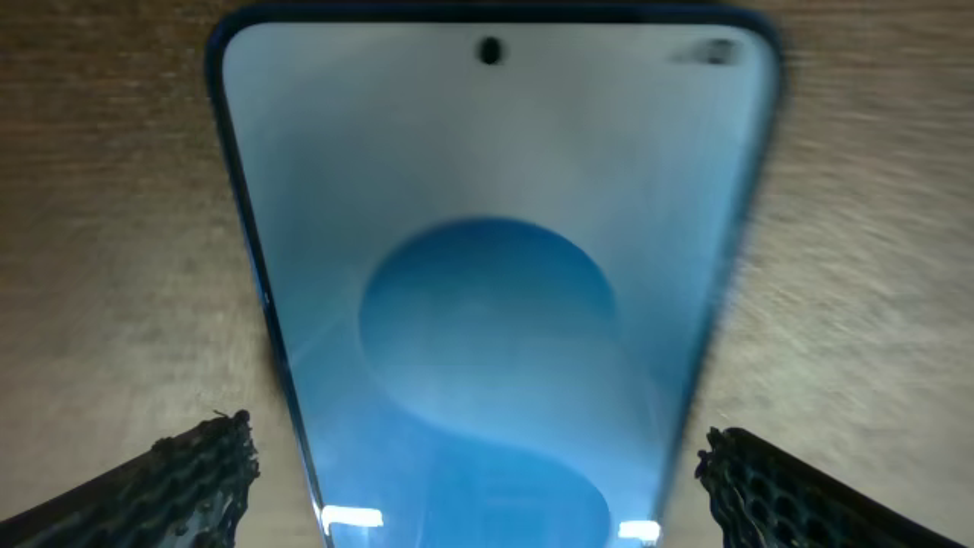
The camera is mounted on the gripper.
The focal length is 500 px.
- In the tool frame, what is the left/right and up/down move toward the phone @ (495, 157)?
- Right: 0.2 cm; up: 5.6 cm.
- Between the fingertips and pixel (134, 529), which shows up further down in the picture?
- Pixel (134, 529).
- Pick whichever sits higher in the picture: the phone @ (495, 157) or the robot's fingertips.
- The phone @ (495, 157).
